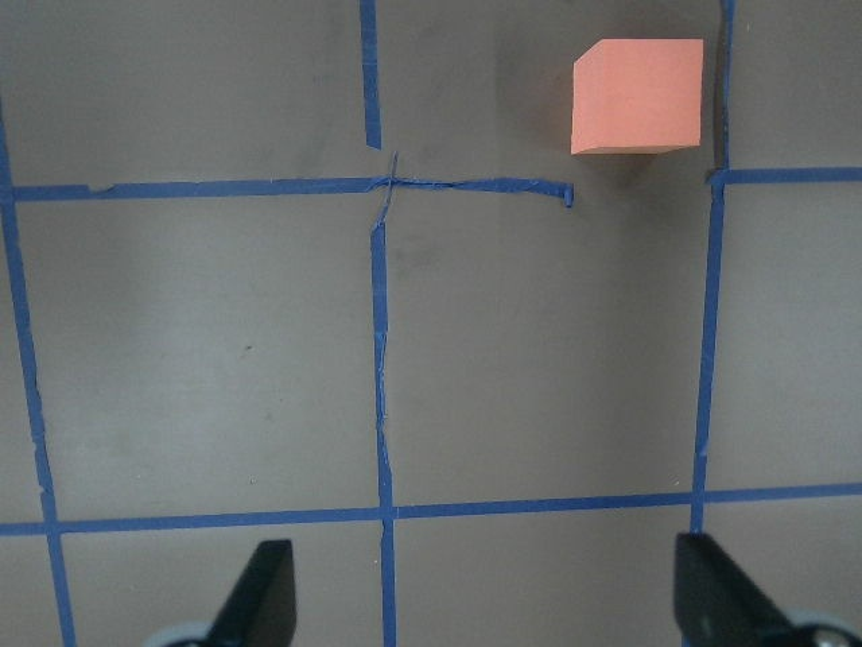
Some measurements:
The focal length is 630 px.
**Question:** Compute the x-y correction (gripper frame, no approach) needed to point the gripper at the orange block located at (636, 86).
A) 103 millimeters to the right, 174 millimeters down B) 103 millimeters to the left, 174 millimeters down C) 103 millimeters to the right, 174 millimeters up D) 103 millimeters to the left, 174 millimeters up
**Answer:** C

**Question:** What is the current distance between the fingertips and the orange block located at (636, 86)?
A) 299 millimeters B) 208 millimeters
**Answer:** A

